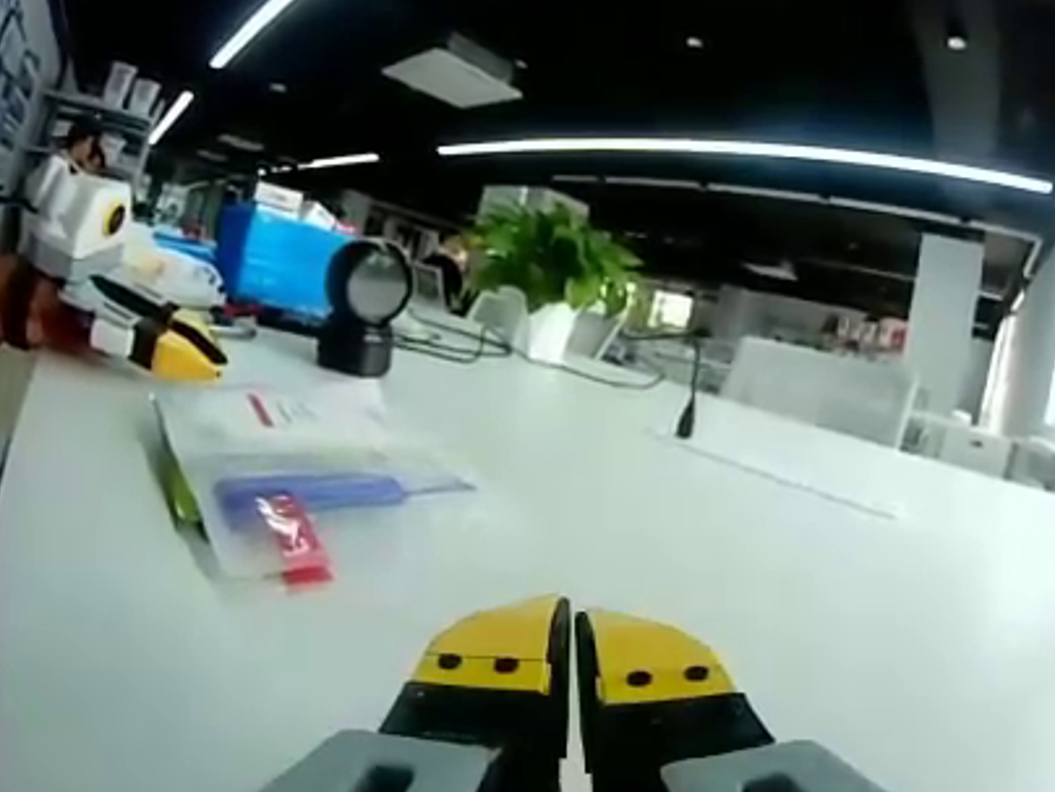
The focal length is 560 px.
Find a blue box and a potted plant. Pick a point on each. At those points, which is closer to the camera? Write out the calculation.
Blue box: pixel (270, 254), depth ≈ 73.6 cm
Potted plant: pixel (567, 267), depth ≈ 103.0 cm
Comparison: 73.6 < 103.0
Closer to the camera: blue box
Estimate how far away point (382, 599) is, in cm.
16.9
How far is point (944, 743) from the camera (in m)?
0.123
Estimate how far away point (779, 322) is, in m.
4.839
